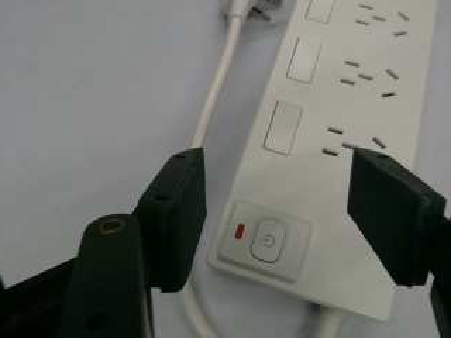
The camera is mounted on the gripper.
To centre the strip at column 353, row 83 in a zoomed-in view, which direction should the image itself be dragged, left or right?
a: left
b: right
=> a: left
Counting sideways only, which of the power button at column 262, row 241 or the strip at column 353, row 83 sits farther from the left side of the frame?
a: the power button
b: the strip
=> b: the strip
